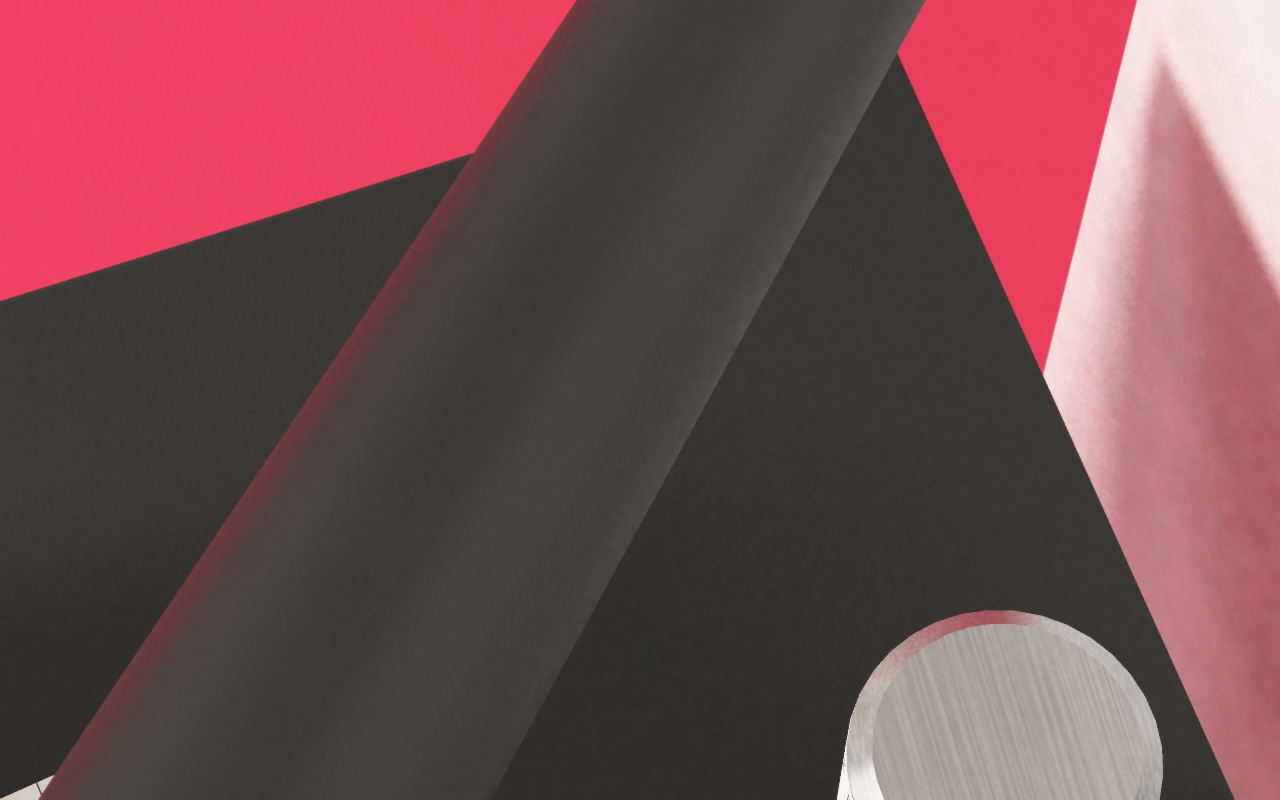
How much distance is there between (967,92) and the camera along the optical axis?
4.838ft

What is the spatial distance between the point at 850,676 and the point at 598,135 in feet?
0.919

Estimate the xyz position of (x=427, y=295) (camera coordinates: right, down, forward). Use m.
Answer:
(-0.027, -0.013, 0.425)

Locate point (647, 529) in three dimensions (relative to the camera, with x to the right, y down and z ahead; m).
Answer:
(0.002, 0.028, 0.719)

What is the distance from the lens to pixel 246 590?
0.386m

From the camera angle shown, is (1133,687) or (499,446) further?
(1133,687)

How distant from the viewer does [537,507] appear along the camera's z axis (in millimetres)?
404

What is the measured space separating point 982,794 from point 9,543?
0.255 meters

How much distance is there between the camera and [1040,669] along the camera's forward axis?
56.3 cm

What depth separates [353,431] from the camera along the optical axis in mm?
406

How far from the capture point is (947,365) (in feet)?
2.412

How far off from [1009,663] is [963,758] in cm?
1.9

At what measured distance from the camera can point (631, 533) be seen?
1.395 ft

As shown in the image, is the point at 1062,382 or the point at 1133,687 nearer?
the point at 1133,687

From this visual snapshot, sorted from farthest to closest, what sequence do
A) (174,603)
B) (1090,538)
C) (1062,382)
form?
(1062,382), (1090,538), (174,603)

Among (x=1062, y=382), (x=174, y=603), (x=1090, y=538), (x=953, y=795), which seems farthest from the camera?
(x=1062, y=382)

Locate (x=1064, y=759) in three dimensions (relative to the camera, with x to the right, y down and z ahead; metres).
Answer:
(0.071, 0.060, 0.556)

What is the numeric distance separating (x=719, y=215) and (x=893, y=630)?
0.276 m

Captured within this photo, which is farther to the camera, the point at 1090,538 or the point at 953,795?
the point at 1090,538

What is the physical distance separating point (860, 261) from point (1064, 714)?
20.5 cm

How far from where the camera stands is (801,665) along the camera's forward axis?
0.706 metres

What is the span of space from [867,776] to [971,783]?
17 millimetres

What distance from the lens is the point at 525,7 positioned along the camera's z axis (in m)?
1.493
